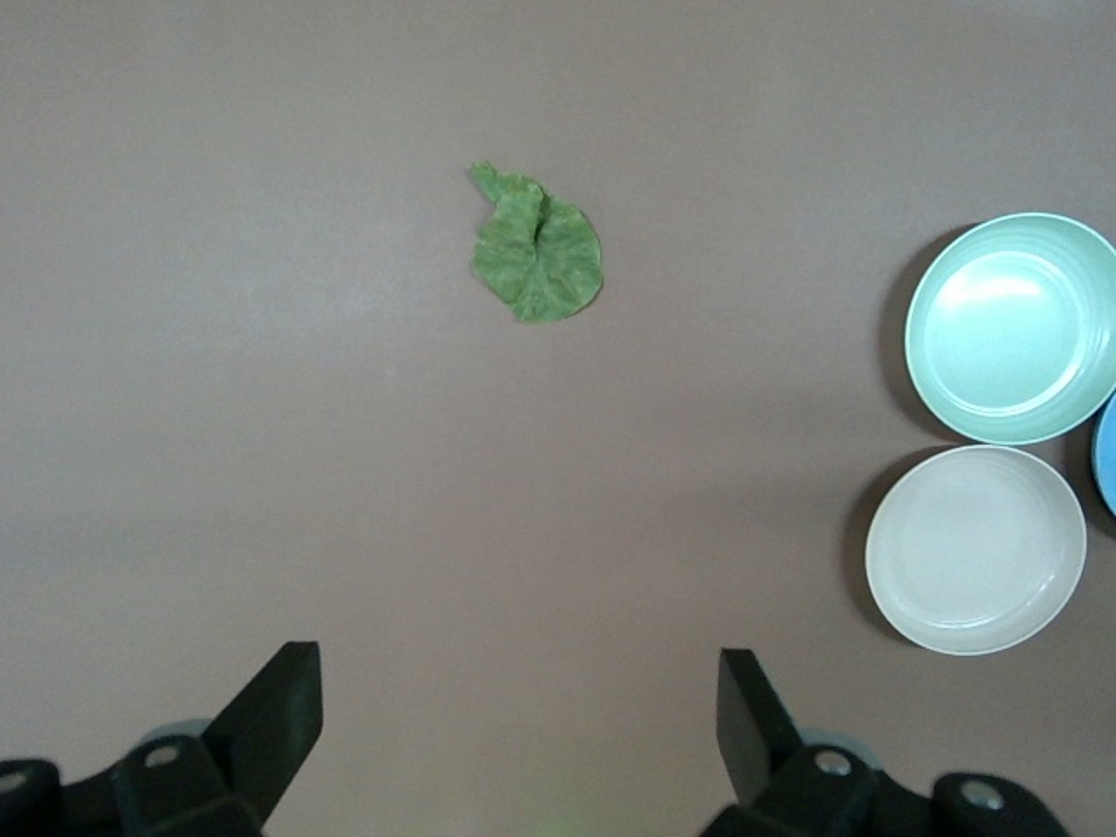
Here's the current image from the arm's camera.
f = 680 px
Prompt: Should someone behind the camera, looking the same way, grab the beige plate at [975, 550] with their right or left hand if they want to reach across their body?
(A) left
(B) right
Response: A

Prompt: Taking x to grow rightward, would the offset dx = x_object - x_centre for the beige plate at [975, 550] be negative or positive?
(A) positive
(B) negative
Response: A

